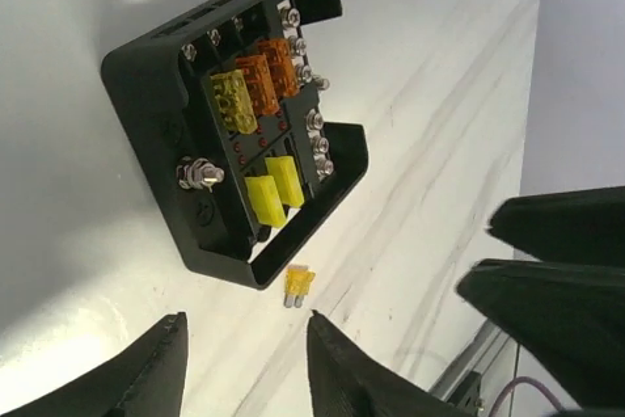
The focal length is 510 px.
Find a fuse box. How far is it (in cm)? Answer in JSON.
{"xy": [215, 92], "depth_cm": 15.6}
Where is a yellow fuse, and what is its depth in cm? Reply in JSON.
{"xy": [279, 167], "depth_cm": 17.7}
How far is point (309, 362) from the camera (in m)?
0.129
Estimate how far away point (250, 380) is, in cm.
24.2
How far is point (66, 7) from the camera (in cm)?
14.3
